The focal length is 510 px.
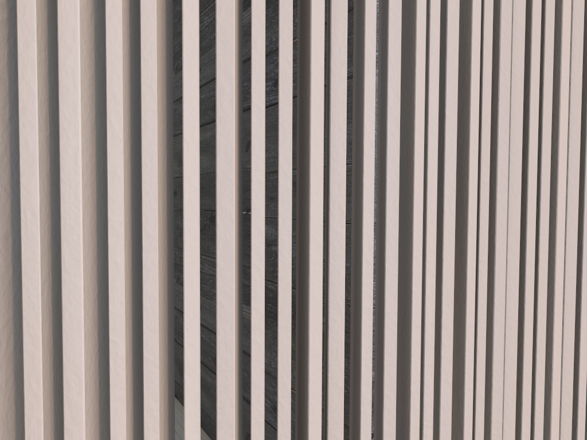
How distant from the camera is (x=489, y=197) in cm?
61

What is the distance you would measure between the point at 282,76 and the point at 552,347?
501mm

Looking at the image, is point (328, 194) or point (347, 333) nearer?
point (328, 194)

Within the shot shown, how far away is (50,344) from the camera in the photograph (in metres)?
0.38

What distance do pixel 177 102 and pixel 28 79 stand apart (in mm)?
2130

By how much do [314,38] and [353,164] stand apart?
14 cm

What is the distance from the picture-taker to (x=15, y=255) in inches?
14.9

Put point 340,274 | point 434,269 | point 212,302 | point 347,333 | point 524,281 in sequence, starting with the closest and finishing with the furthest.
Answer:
1. point 340,274
2. point 434,269
3. point 524,281
4. point 347,333
5. point 212,302

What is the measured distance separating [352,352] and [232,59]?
327 millimetres

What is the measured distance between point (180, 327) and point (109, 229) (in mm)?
2131

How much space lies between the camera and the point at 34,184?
355mm

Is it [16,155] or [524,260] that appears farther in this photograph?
[524,260]

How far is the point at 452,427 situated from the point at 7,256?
52 cm

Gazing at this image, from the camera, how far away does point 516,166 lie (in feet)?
2.00

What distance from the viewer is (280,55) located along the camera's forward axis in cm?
45

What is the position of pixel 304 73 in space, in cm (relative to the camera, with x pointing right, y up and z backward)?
(1, 14, -49)

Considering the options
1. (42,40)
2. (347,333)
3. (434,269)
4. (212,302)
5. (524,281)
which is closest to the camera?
(42,40)

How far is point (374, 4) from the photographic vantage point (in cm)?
49

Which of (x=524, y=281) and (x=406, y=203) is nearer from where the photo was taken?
(x=406, y=203)

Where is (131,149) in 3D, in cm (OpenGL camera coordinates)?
(-13, 6, -41)

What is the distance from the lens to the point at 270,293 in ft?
5.21

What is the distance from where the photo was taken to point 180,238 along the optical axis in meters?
2.40

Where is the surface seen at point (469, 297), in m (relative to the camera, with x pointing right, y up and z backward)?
(0.20, -0.09, -0.58)
